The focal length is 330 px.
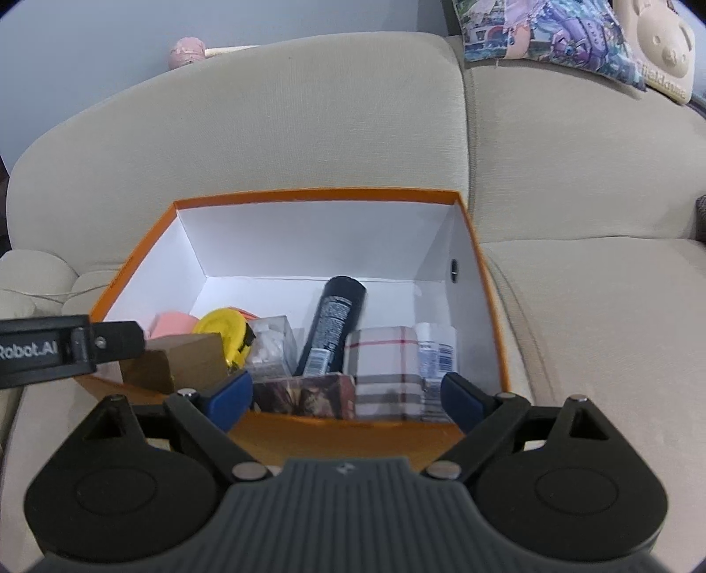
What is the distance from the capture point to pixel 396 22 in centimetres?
44.2

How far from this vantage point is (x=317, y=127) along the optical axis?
38.9 cm

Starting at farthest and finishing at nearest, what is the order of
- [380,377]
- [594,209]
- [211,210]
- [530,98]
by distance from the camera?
[594,209], [530,98], [211,210], [380,377]

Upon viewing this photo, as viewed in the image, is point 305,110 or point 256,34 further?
point 256,34

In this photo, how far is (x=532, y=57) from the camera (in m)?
0.318

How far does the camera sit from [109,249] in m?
0.469

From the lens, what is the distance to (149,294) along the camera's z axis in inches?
11.03

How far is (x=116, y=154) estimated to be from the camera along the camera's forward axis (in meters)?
0.397

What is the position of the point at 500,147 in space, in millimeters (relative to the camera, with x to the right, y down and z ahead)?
(210, -211, 393)

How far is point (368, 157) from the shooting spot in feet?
1.331

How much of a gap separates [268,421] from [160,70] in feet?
2.278

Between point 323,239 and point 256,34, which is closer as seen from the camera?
point 323,239

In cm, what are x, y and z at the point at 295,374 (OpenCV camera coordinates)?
(-4.6, 6.4, 26.8)

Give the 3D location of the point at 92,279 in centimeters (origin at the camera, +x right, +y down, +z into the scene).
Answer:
(-46.5, -3.5, 46.1)

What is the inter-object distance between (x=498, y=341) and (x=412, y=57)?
397 mm

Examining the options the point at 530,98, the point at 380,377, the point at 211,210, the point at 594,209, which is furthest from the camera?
the point at 594,209

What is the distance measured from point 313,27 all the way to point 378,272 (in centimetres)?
48.0

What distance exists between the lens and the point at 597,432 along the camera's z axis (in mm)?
63

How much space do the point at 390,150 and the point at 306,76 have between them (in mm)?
153

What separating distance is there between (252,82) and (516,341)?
0.462 m

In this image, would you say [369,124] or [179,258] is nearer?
[179,258]

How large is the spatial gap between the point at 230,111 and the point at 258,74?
65mm

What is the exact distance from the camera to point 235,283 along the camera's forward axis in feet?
1.256
